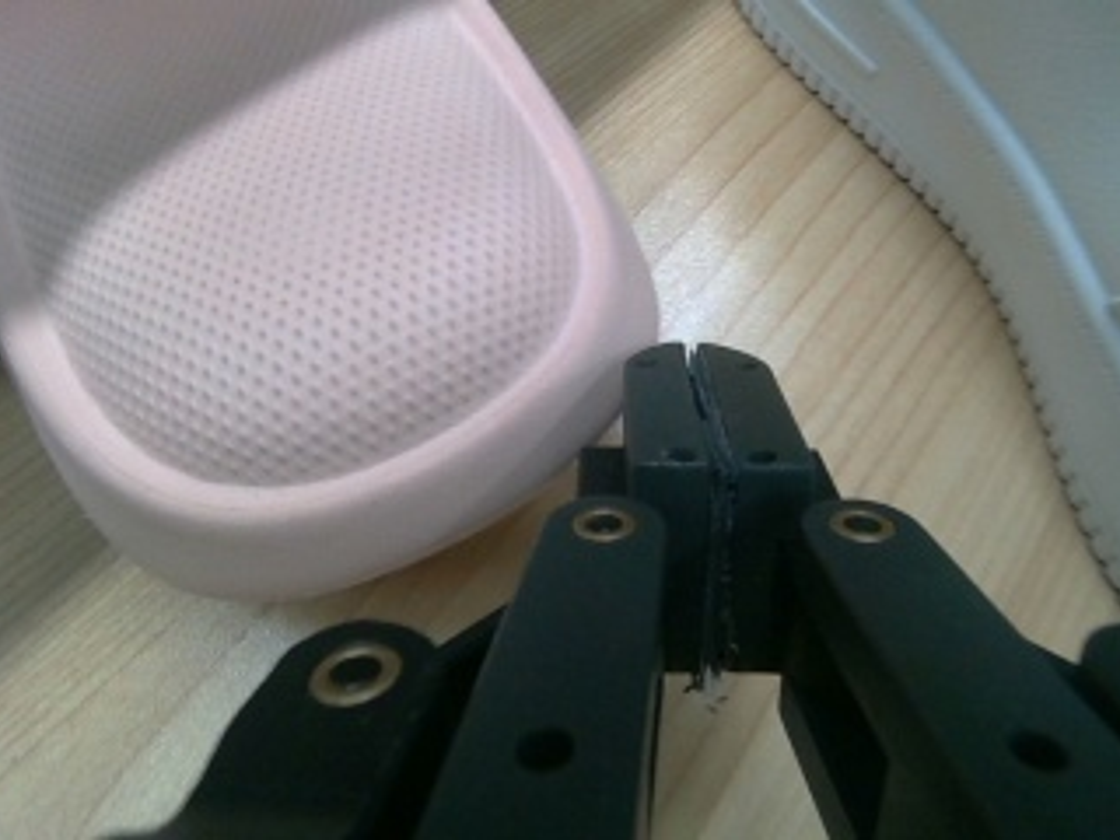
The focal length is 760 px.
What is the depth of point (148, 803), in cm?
11.1
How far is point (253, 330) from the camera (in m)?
0.092
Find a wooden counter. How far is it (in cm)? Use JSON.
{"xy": [880, 295], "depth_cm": 16.0}
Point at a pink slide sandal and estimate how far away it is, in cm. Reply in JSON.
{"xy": [285, 316], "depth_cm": 9.3}
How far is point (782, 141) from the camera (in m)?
0.174
